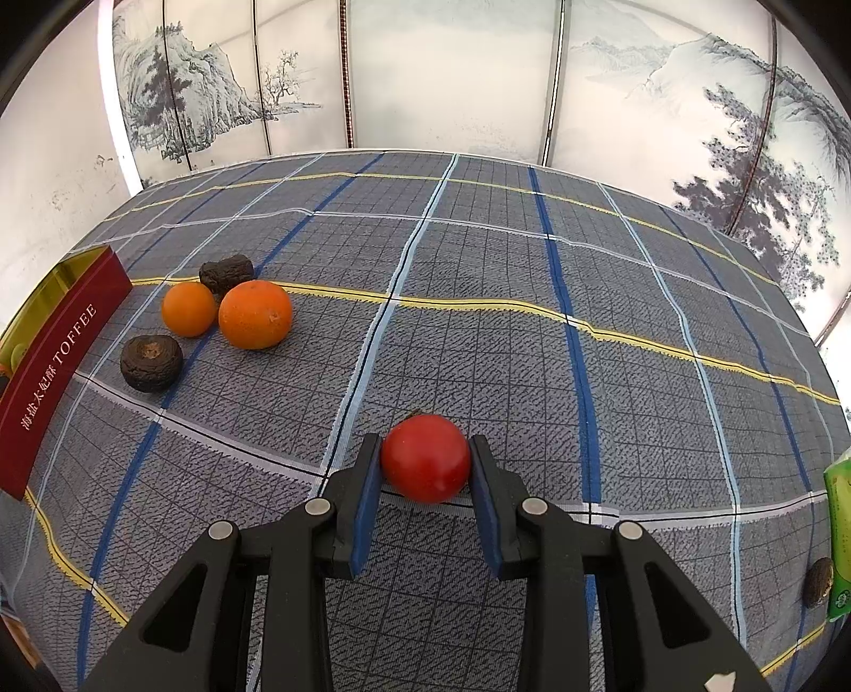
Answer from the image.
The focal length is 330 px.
the mandarin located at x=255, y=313 is the destination; in depth from the camera, the red tomato located at x=424, y=452 goes farther
Vertical direction in the photo, the red tomato located at x=424, y=452 to the mandarin: up.
In this photo, the way the mandarin must go, left or right, to reach the red tomato located at x=424, y=452 is right.
